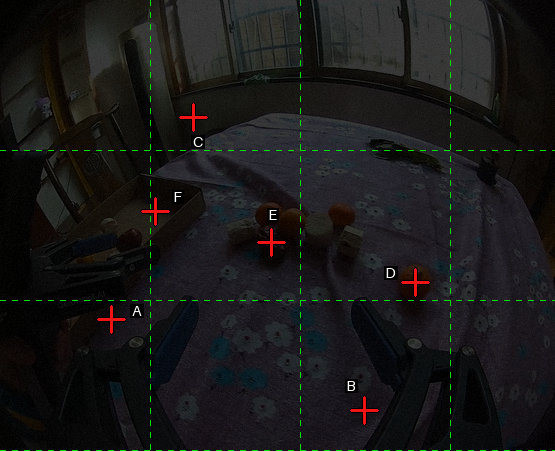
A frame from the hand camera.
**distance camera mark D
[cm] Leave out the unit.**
17.1

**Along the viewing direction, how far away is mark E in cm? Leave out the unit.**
22.9

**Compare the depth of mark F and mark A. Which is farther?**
mark F

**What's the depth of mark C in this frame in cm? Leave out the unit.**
166.5

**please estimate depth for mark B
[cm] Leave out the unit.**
11.9

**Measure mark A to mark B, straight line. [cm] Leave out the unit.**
28.9

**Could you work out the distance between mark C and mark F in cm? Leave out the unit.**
181.3

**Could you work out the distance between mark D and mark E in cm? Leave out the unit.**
15.5

